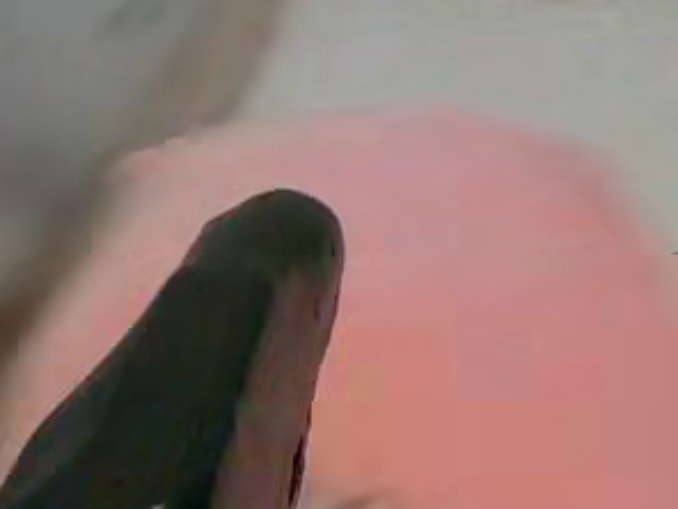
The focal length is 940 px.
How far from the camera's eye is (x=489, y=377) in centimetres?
27.7

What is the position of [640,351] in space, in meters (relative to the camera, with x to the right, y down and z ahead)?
(0.099, 0.032, 0.303)

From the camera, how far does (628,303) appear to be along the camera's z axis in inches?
12.76

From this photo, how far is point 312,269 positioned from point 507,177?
0.300 metres

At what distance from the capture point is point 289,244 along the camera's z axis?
0.299 feet

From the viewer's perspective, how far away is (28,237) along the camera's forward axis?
437mm

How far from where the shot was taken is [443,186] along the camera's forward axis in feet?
1.205

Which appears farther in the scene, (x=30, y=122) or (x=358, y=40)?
(x=358, y=40)

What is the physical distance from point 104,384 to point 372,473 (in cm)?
18.1

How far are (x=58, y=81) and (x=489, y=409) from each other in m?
0.306

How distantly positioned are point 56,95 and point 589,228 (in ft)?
0.893

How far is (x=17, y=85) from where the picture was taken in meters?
0.433

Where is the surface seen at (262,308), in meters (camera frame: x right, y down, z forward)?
(-0.006, 0.004, 0.078)

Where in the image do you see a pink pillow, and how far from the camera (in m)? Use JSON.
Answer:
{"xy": [482, 374], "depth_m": 0.278}

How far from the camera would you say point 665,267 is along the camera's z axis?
0.352 metres

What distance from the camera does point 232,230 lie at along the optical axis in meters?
0.094

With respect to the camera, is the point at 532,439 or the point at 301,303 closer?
the point at 301,303

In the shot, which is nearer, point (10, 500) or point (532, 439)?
point (10, 500)
